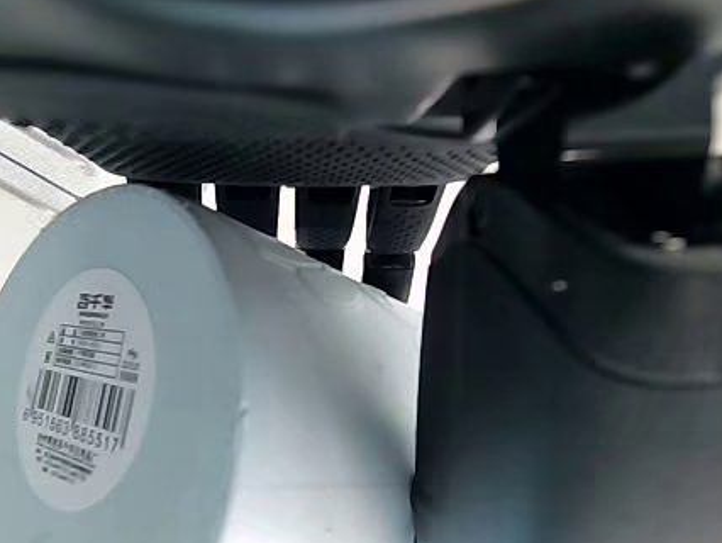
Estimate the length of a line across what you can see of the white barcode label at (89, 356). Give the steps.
True span ≈ 3.4 cm
Endpoints: (76, 509), (98, 269)
Span in pixels = √((98 − 76)² + (509 − 269)²) = 241 px
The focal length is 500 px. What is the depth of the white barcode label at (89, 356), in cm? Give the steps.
Distance from the camera = focal length × true span / span in pixels = 500 × 3.4 / 241 = 7.1 cm
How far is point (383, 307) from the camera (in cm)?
9.0
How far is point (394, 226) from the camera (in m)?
0.126
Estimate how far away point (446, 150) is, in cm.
6.6
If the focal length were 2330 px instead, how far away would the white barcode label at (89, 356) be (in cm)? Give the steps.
Distance from the camera = focal length × true span / span in pixels = 2330 × 3.4 / 241 = 32.9 cm
